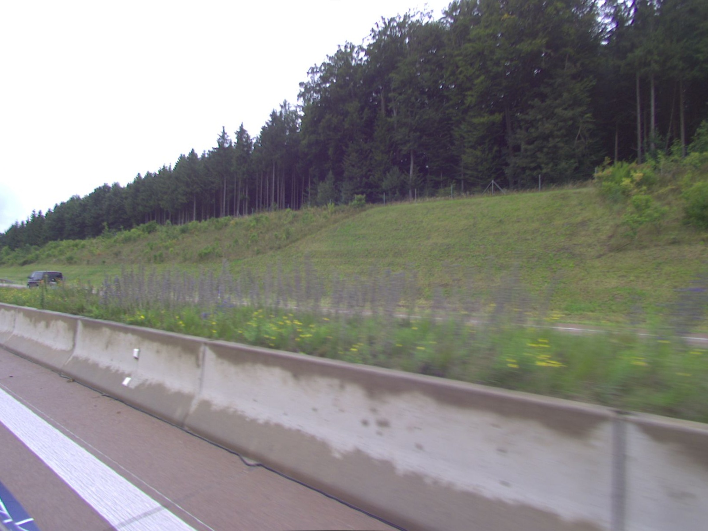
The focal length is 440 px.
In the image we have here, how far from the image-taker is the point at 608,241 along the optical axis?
1146 inches

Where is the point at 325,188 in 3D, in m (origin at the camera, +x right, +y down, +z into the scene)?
(-4.63, -12.21, 72.15)

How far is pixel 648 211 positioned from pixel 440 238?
15.2 meters

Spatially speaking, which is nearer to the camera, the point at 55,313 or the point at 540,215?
the point at 55,313

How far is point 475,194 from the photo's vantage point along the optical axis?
177 feet

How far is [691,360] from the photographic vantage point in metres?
2.57

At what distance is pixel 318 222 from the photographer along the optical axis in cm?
5935

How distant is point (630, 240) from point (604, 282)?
5420 mm

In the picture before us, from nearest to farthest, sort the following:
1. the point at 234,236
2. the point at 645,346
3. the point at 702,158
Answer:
the point at 645,346
the point at 702,158
the point at 234,236

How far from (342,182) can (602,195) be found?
44.8 meters

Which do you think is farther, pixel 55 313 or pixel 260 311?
pixel 55 313

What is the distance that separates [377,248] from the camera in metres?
41.7

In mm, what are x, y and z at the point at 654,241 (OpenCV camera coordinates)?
(17978, -1391, 27166)

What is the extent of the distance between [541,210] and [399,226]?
14.1 m

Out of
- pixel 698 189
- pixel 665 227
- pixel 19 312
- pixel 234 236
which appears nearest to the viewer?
pixel 19 312

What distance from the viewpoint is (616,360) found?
2.63 meters

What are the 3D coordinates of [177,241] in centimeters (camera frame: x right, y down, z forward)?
(-3087, -409, 7598)

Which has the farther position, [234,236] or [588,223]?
[234,236]

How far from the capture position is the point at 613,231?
29918 mm

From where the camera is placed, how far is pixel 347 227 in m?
52.5

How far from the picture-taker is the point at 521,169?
1943 inches

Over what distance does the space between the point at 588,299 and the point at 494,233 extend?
44.7 ft

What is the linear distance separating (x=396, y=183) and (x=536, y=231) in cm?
2965
